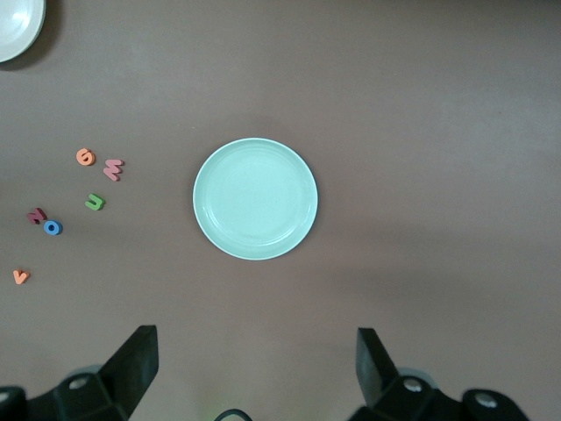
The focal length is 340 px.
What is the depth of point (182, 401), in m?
0.658
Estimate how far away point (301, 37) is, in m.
0.514
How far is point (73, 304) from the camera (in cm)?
61.5
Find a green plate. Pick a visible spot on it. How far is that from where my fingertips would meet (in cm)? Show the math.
Where the fingertips would meet: at (260, 335), depth ≈ 16.4 cm
Green plate: at (255, 199), depth ≈ 56.3 cm
Forward = object depth − fingertip depth = 56.3 − 16.4 = 39.9 cm
Right of the fingertips ≈ -3.4 cm
Down from the fingertips ≈ -8.0 cm
Total distance = √(forward² + right² + down²) = √(39.9² + (-3.4)² + (-8.0)²) = 40.8 cm
